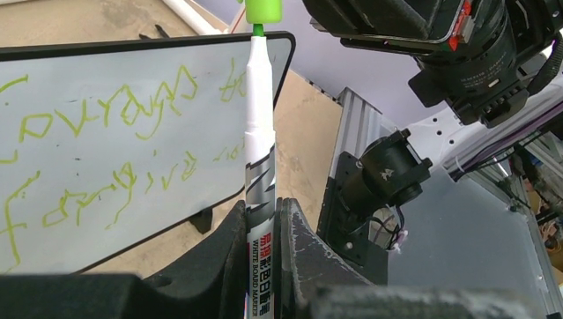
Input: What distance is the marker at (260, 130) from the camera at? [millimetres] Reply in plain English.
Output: Seen from the camera, the marker at (260, 130) lies at a depth of 116 millimetres.
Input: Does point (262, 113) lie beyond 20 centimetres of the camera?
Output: no
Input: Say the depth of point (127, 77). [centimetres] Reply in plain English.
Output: The estimated depth of point (127, 77) from the camera is 24.2 centimetres.
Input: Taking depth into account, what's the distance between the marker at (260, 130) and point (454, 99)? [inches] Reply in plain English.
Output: Straight-line distance, the marker at (260, 130) to point (454, 99): 8.4 inches.
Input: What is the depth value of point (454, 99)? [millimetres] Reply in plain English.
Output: The distance between the lens and point (454, 99) is 277 millimetres.
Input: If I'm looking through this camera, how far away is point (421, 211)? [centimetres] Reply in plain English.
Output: Relative to the camera, point (421, 211) sits at a depth of 69.3 centimetres.
